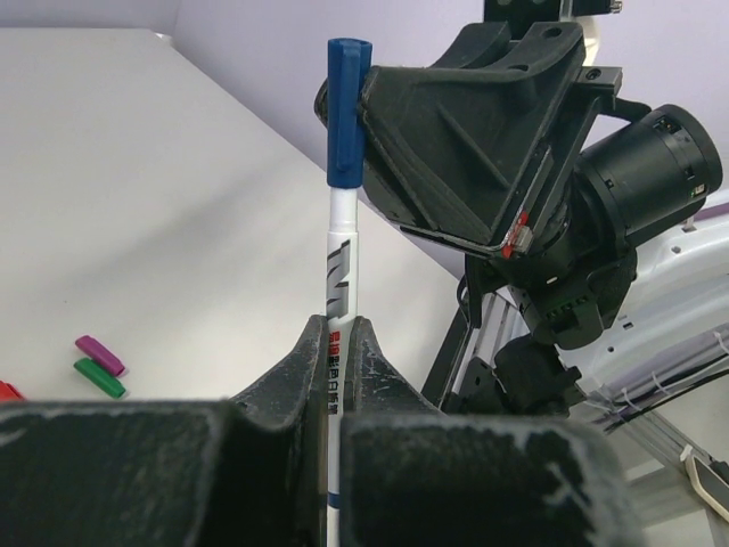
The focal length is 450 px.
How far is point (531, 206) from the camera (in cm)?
18.1
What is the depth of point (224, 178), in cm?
59.9
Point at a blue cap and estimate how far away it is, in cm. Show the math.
Location: (350, 56)
Endpoints: (347, 187), (350, 39)
Size in the image = √((350 − 347)² + (187 − 39)²) = 148 px
Physical size ≈ 4.0 cm
Depth = focal length × physical size ÷ size in the image = 450 × 4.0 ÷ 148 = 12.2 cm
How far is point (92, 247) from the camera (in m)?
0.426
